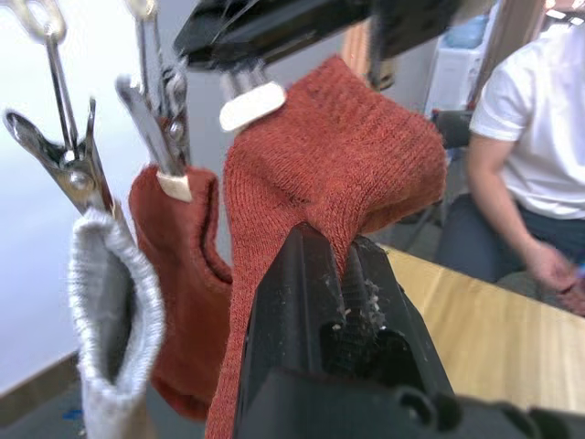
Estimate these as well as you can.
Seen from the camera, point <517, 52> lies at a depth of 81.9 centimeters.
Seen from the camera, point <356, 299> lies at a depth of 6.8 centimeters.
Seen from the camera, point <383, 303> lies at a depth of 6.7 centimeters.
Seen from the camera, point <366, 150> lies at a depth of 9.0 centimeters.
Seen from the camera, point <328, 203> lies at a depth of 8.8 centimeters.
Seen from the camera, point <517, 231> lies at a depth of 83.2 centimeters.
The segment joining point <366, 150> and point <356, 299> has a length of 3.9 centimeters.
Point <517, 52> and point <328, 203> are 96.7 centimeters apart.
